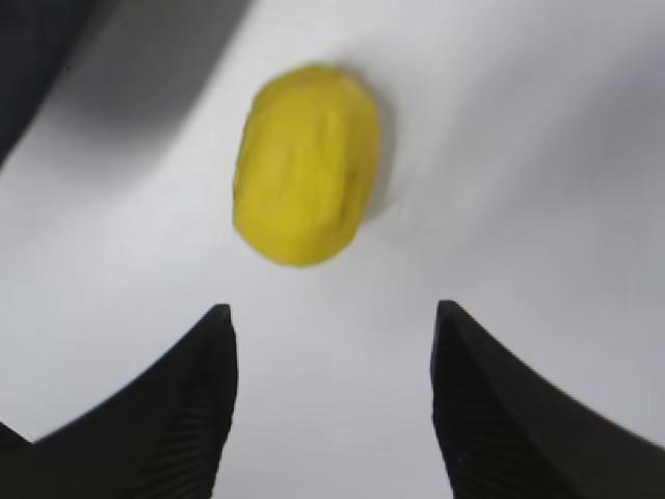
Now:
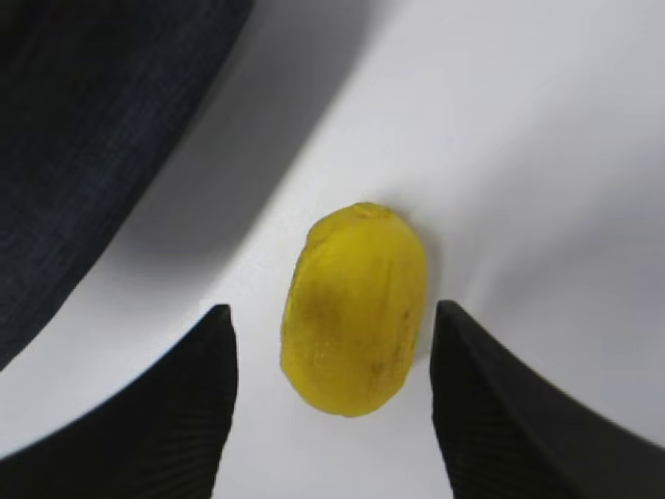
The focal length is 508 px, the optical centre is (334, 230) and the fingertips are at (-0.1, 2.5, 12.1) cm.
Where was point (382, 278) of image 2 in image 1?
[329, 144]
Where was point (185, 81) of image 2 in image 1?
out of view
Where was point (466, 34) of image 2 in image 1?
out of view
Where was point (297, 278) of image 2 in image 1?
[241, 148]
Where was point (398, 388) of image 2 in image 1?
[349, 241]
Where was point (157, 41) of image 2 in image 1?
out of view
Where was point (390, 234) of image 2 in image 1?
[337, 99]
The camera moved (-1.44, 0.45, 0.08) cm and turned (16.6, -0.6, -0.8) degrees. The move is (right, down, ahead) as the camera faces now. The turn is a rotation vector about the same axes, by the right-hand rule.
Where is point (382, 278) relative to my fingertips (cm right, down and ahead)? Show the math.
Match in image 1: (329, 144)
Lens distortion: small
Corrected for the turn = (329, 144) rotated by (-16.6, 0.6, 0.8) degrees = (335, 292)
Disparity in x = 335 - 382 = -47 px
Pixels from centre = 335 - 334 = 1 px
Depth = (focal length * move right - pixels from centre * move ahead) / disparity = (508 * (-1.44) - 1 * 0.08) / (-47) = (-731.52 - 0.08) / (-47) = -731.6 / (-47) = 15.6 cm
Right of the camera = (x - centre x) * depth / focal length = (382 - 334) * 15.6 / 508 = 1.5 cm
Down from the camera = (y - centre y) * depth / focal length = (278 - 230) * 15.6 / 508 = 1.5 cm
Offset = (right, down, depth) - fingertips = (1.5, 1.5, 15.6) - (-0.1, 2.5, 12.1) = (1.6, -1.0, 3.5) cm
Would the fingertips close on that exact spot? no
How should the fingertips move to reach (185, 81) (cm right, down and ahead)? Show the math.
Match in image 1: out of view, so can't triangulate
Estimated depth ~ 15.4 cm
Right of the camera = (x - centre x) * depth / focal length = (185 - 334) * 15.4 / 508 = -4.5 cm
Down from the camera = (y - centre y) * depth / focal length = (81 - 230) * 15.4 / 508 = -4.5 cm
Offset = (right, down, depth) - fingertips = (-4.5, -4.5, 15.4) - (-0.1, 2.5, 12.1) = (-4.4, -7.0, 3.3) cm
Would the fingertips close on that exact spot? no
